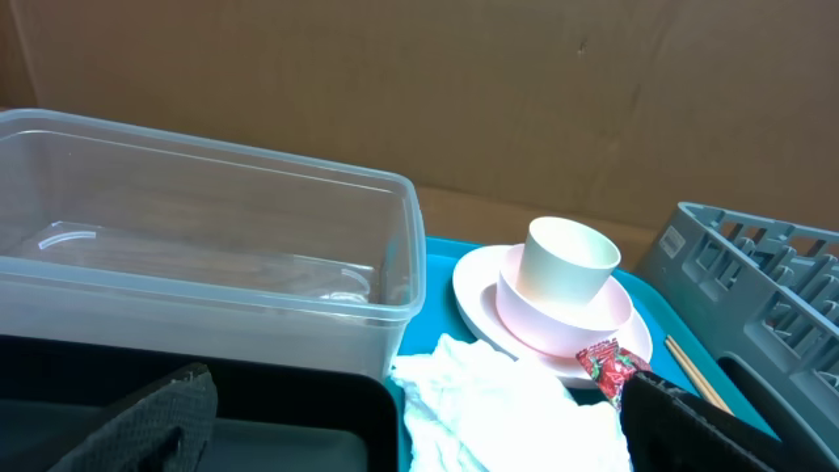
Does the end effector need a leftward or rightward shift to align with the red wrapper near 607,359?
Should be right.

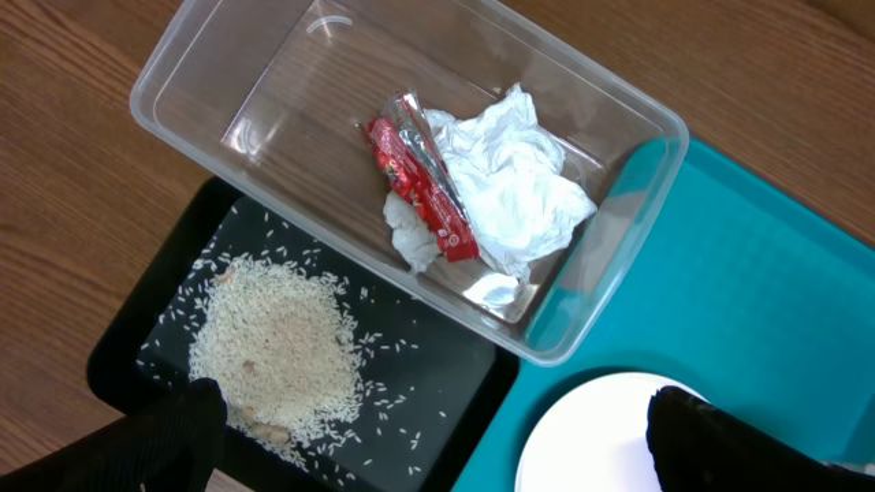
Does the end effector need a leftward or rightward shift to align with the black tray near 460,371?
Should be right.

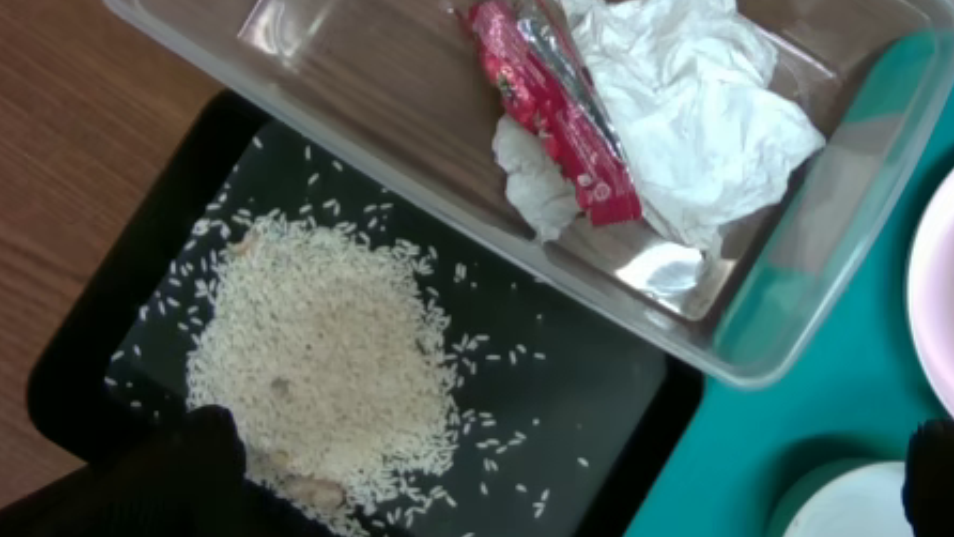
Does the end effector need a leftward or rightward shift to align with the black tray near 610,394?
Should be right.

